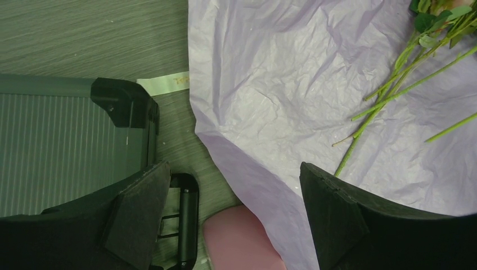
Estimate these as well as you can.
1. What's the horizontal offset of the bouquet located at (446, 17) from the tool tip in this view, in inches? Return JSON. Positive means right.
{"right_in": 12.5}
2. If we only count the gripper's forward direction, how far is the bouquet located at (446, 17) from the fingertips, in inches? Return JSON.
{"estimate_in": 11.2}
